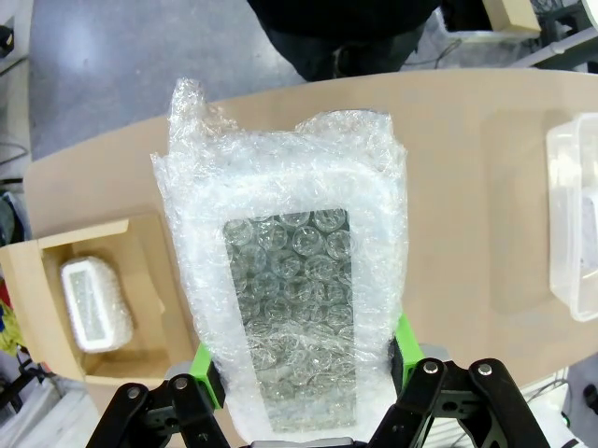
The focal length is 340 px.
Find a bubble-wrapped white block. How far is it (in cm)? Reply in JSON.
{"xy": [254, 200], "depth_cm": 10.2}
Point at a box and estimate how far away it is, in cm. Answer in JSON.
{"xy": [30, 268], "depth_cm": 41.6}
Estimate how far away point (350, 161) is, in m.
0.102
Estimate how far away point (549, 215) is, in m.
0.470
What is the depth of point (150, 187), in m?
0.469
